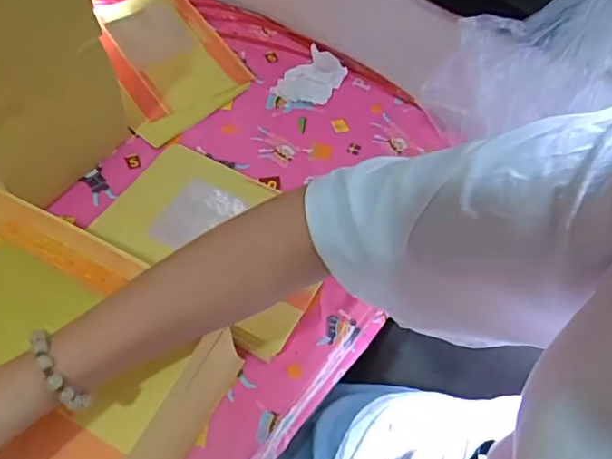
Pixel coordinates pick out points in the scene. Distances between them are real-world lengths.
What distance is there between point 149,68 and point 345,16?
0.261 meters

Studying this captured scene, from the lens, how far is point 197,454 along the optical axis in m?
0.448

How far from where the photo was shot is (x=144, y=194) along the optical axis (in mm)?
561

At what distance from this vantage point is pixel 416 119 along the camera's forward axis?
26.88 inches

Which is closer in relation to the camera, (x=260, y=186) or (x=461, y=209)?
(x=461, y=209)

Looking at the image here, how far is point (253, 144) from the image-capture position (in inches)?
25.14

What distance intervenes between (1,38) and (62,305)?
9.13 inches

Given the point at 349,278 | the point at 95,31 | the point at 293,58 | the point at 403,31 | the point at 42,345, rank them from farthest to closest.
the point at 293,58, the point at 403,31, the point at 95,31, the point at 349,278, the point at 42,345

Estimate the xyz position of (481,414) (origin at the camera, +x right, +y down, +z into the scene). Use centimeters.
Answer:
(18.4, 19.4, 59.0)

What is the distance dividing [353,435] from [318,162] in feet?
1.018

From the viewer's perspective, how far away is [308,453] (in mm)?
631

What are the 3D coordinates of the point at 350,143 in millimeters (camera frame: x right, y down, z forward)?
(51, -101, 647)

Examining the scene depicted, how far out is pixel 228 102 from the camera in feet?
2.237

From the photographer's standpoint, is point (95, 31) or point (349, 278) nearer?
point (349, 278)

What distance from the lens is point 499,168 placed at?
0.278 m

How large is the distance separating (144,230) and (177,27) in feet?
1.139

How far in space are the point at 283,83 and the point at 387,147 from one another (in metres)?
0.154

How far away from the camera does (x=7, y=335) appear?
0.370 m

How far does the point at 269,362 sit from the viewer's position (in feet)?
1.614

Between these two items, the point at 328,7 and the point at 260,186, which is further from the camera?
the point at 328,7

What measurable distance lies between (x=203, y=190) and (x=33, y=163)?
171 millimetres

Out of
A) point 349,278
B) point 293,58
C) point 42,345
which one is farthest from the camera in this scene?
point 293,58

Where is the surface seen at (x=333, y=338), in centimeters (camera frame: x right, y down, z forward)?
(2.4, 10.2, 51.2)
